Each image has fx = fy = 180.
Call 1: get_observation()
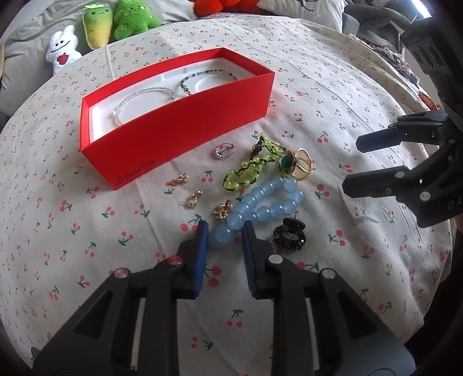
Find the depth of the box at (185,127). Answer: 13.7 cm
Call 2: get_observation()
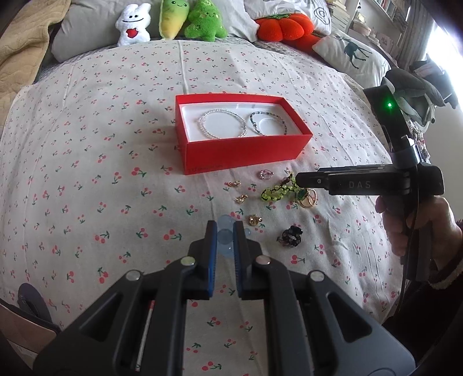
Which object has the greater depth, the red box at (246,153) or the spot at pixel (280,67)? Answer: The spot at pixel (280,67)
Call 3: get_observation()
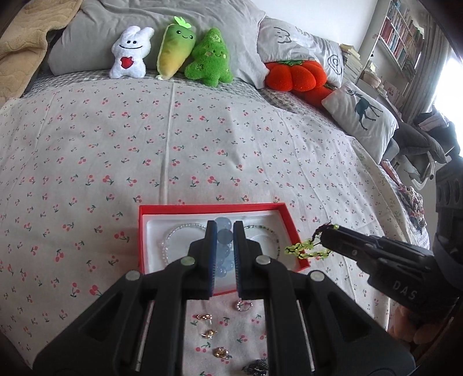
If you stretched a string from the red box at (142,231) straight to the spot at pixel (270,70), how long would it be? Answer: 81.8 cm
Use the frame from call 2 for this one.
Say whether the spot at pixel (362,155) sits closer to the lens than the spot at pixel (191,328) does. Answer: Nope
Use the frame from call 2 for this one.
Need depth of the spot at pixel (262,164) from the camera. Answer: 25.1 cm
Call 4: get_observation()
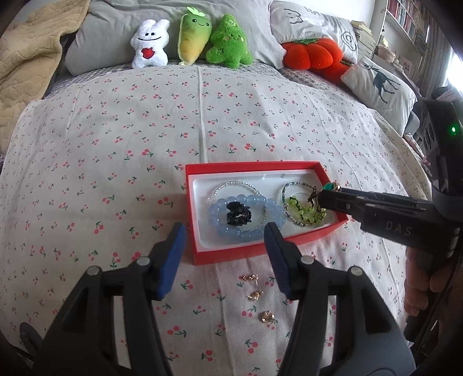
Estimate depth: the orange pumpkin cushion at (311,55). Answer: 55.9 cm
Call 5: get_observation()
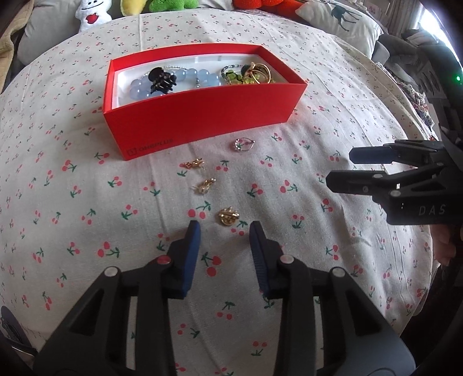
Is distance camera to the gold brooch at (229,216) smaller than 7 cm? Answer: Nope
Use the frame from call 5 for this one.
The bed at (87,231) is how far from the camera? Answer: 10.2 cm
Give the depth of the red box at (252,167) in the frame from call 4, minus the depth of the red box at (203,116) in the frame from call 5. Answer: 6.8 cm
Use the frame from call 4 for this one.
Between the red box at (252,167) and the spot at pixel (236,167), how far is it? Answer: 1.9 cm
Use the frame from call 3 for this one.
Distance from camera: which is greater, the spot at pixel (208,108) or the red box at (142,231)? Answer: The spot at pixel (208,108)
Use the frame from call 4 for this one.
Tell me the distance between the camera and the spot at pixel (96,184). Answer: 20.3 cm
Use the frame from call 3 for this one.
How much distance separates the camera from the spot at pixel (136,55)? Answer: 37.0 cm
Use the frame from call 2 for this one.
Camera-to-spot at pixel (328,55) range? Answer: 58.6 cm
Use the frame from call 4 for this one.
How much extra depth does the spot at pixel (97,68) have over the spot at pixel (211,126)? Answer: 13.6 cm
